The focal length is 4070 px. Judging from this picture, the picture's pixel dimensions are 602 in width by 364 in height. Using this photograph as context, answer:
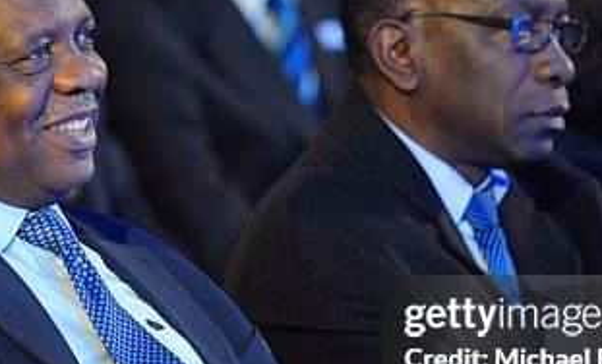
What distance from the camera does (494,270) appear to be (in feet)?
23.5

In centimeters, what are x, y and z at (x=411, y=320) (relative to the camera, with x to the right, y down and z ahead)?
(18, 22, 656)

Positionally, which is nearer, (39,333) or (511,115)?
(39,333)

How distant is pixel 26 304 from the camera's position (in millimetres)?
5653

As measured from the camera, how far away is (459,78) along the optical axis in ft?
23.5

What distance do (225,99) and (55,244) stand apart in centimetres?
398

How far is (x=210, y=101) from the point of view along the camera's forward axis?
9930 millimetres

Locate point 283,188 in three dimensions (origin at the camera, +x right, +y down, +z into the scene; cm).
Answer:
(-3, 1, 680)

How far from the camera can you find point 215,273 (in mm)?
9388

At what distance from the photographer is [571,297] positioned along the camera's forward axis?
7.24m

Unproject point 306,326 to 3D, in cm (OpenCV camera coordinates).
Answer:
(1, 23, 656)

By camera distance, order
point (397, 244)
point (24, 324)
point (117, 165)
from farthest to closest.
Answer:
point (117, 165) → point (397, 244) → point (24, 324)

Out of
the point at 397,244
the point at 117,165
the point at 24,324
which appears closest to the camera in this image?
the point at 24,324

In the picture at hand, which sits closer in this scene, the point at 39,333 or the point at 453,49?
the point at 39,333

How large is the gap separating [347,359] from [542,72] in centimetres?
89

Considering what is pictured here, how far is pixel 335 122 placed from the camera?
23.3 feet

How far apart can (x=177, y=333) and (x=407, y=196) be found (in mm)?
927

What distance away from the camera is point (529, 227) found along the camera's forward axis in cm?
740

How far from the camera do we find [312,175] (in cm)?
681

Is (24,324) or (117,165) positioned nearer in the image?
(24,324)

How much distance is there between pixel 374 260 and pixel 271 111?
3.46 meters

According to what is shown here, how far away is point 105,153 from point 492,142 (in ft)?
7.11

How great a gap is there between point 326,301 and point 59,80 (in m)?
0.79
